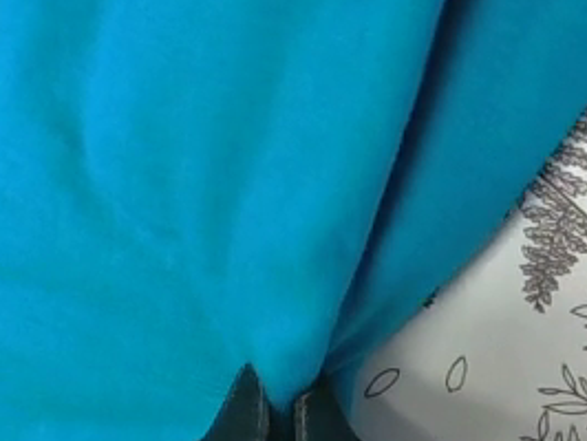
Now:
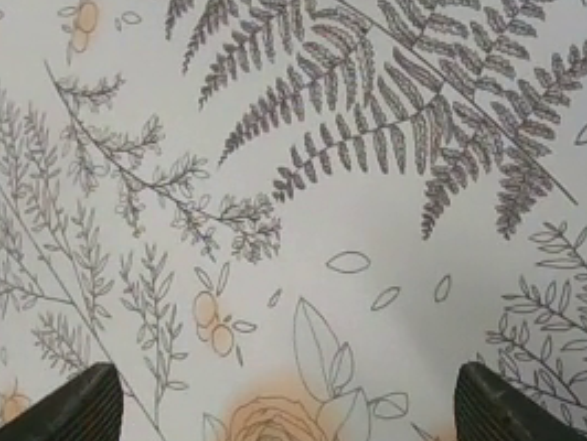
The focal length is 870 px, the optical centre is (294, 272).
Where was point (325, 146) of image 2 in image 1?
hidden
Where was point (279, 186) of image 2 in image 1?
hidden
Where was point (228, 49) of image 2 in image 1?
hidden
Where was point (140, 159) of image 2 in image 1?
hidden
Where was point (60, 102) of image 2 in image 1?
out of view
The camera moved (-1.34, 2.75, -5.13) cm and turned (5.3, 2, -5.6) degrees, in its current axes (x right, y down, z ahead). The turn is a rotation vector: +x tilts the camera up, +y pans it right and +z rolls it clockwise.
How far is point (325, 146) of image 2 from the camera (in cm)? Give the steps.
Same point in image 1: hidden, so can't triangulate
Estimated depth: about 20.9 cm
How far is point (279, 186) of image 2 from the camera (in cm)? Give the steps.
Same point in image 1: hidden, so can't triangulate
Estimated depth: about 21.8 cm
